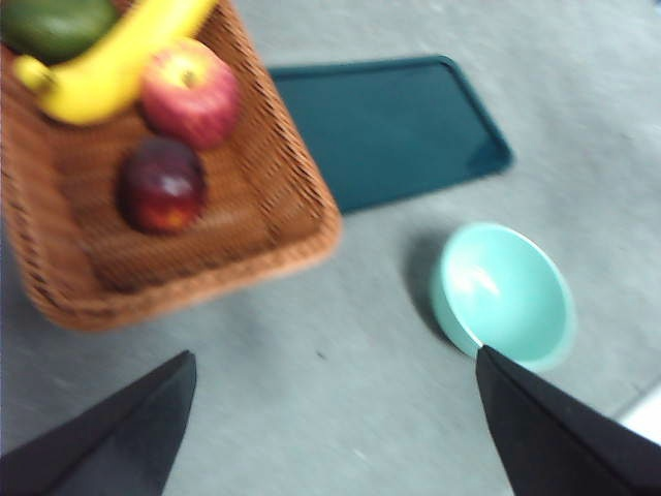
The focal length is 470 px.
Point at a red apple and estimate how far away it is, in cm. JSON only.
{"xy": [190, 93], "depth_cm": 32.9}
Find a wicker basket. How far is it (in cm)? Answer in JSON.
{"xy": [300, 196], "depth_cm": 35.5}
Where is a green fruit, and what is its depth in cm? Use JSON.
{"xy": [53, 22], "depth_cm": 33.3}
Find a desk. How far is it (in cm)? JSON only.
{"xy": [341, 341], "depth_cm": 37.0}
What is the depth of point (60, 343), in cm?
30.2
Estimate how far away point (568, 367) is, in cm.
44.0
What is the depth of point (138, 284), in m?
0.33
